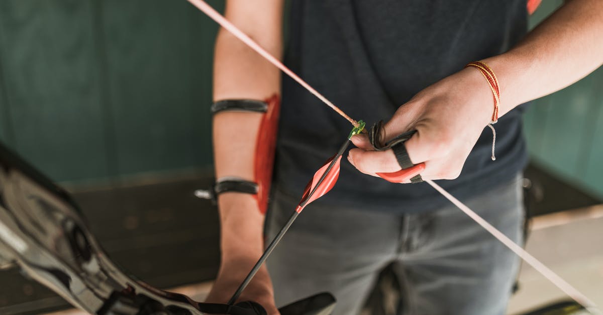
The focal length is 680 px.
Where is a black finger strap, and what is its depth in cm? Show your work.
Position in the image: (394, 146)
Edges: (373, 125), (422, 181)
Span in pixels = sqrt((422 - 373)**2 + (181 - 125)**2) = 74 px
Actual span ~ 6.3 cm
Depth = focal length * actual span / span in pixels = 680 * 6.3 / 74 = 57.9 cm
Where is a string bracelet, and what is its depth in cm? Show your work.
Position in the image: (495, 95)
Edges: (483, 62), (495, 159)
Span in pixels = sqrt((495 - 483)**2 + (159 - 62)**2) = 98 px
Actual span ~ 8.7 cm
Depth = focal length * actual span / span in pixels = 680 * 8.7 / 98 = 60.4 cm
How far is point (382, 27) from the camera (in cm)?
77.1
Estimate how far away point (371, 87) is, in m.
0.794
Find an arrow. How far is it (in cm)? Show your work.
Position in the image: (309, 196)
Edges: (229, 303), (364, 122)
Span in pixels = sqrt((364 - 229)**2 + (303 - 122)**2) = 226 px
Actual span ~ 20.9 cm
Depth = focal length * actual span / span in pixels = 680 * 20.9 / 226 = 62.9 cm
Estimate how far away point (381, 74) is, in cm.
79.7
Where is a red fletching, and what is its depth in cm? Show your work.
Position in the image: (322, 185)
Edges: (296, 211), (340, 155)
Span in pixels = sqrt((340 - 296)**2 + (211 - 155)**2) = 71 px
Actual span ~ 6.6 cm
Depth = focal length * actual span / span in pixels = 680 * 6.6 / 71 = 63.2 cm
